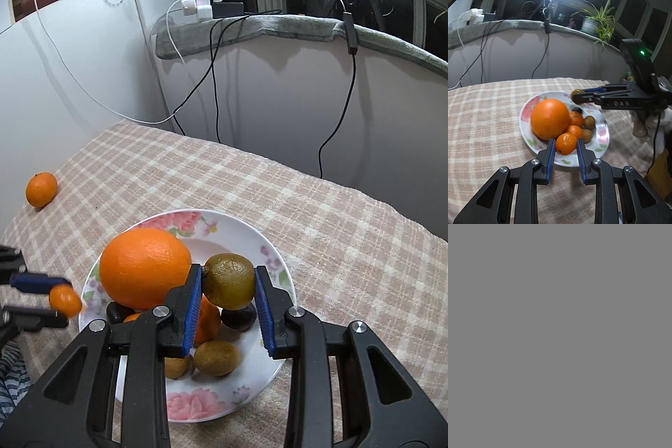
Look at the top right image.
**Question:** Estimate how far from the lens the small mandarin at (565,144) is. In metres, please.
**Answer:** I'd say 0.113 metres.

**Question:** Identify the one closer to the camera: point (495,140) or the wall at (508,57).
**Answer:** I'd say point (495,140).

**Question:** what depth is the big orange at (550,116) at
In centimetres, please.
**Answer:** About 15.4 centimetres from the camera.

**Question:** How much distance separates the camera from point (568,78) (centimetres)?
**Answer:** Somewhere near 40.0 centimetres.

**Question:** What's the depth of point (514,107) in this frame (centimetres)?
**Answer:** That's 23.1 centimetres.

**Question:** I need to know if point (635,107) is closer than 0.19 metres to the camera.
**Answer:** yes

